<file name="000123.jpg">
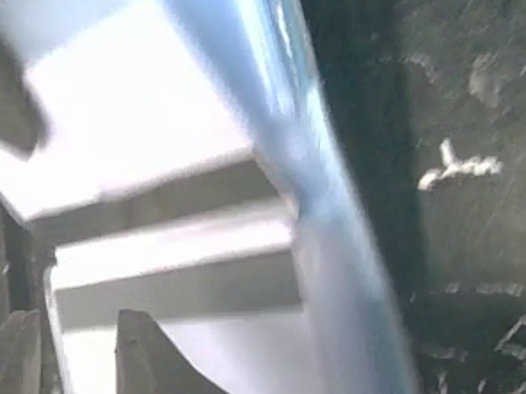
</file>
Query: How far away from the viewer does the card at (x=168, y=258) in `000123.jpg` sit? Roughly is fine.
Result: 17 centimetres.
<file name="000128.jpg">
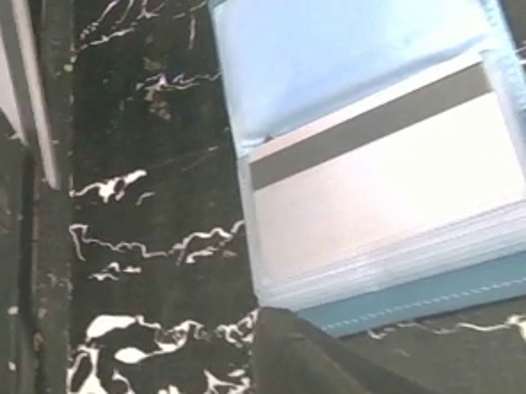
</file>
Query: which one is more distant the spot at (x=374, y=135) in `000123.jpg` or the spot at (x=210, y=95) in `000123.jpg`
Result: The spot at (x=374, y=135) in `000123.jpg`.
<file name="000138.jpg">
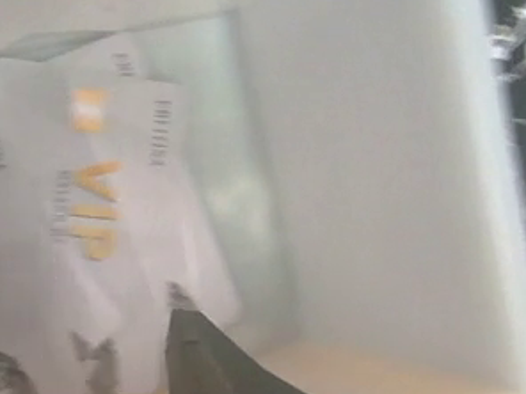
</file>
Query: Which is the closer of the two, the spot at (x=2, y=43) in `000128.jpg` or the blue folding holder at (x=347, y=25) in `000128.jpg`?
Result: The spot at (x=2, y=43) in `000128.jpg`.
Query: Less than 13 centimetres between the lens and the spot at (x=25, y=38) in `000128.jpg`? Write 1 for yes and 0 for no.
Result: 0
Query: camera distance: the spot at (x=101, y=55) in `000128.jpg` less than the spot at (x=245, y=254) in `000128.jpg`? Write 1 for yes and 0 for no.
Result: 0
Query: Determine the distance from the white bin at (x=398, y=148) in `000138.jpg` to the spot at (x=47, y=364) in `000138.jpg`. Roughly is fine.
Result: 10 centimetres.
